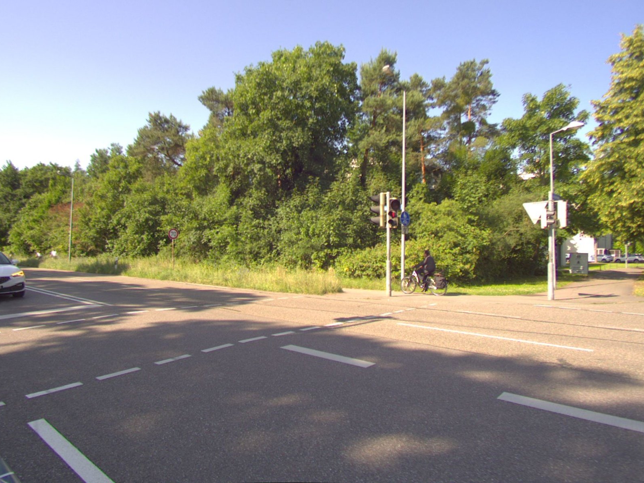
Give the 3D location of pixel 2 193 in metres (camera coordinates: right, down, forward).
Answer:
(-49.90, -7.22, 59.03)

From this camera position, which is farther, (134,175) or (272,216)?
(134,175)

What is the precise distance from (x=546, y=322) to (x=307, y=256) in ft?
46.4

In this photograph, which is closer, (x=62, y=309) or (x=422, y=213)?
(x=62, y=309)

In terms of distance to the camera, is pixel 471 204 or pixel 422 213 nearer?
pixel 471 204

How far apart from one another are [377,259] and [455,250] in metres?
3.75

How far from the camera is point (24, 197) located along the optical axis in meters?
60.1

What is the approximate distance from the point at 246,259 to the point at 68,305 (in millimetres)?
14036

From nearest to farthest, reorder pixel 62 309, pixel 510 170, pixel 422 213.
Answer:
pixel 62 309, pixel 422 213, pixel 510 170

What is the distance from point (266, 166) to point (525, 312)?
668 inches

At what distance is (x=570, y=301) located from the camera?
13177 mm

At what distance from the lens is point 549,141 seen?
26.2 metres

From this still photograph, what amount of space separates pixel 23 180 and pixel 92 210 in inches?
1364

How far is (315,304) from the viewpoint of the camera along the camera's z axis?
1138cm

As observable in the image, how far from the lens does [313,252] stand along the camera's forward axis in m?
21.2

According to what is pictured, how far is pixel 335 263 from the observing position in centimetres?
2301

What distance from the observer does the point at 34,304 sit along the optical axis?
998 cm

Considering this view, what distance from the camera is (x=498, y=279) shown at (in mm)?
24307

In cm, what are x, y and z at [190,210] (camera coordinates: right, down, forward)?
(-898, -205, 2674)

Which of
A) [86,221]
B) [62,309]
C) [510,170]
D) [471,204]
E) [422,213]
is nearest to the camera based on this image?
[62,309]

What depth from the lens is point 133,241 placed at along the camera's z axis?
34423 mm

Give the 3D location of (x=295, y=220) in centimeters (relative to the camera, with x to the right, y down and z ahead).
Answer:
(-146, -109, 2172)

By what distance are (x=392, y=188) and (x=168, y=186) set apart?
2031 cm
